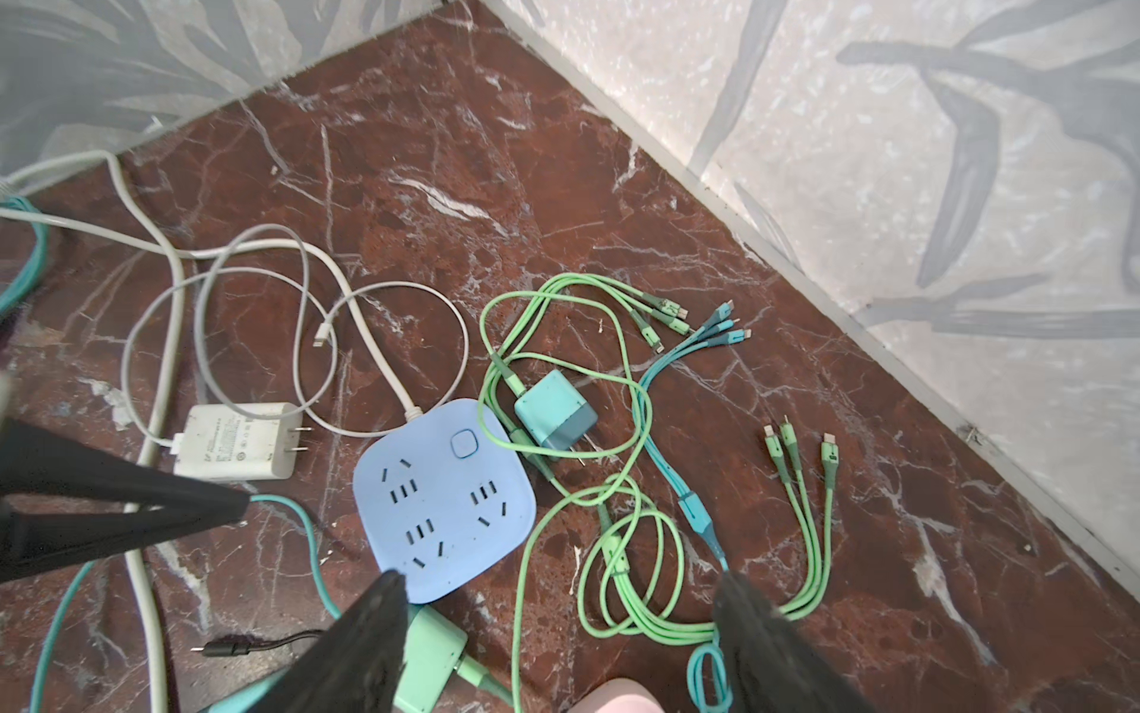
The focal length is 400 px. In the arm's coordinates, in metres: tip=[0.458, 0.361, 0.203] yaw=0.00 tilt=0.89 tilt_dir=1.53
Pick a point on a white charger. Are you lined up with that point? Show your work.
White charger: pixel (238, 441)
Spot straight below the gripper: (538, 565)
Gap right in the picture: about -0.194 m
Gap up in the picture: about 0.069 m
Picture right, in the arm's axes = (cos(yaw), sin(yaw)) = (cos(0.00), sin(0.00)) = (1.000, 0.000)
Picture up, in the arm's axes = (-sin(yaw), cos(yaw)) = (0.000, 1.000)
Move = gap right * picture right + gap up * picture up = -0.194 * (1.000, 0.000) + 0.069 * (0.000, 1.000) = (-0.194, 0.069) m
New position = tip + move = (0.458, 0.361) + (-0.194, 0.069) = (0.264, 0.430) m
Distance to move = sqrt((-0.194)^2 + 0.069^2) = 0.206 m
Lined up (within 0.02 m)? 0.206 >= 0.02, so no
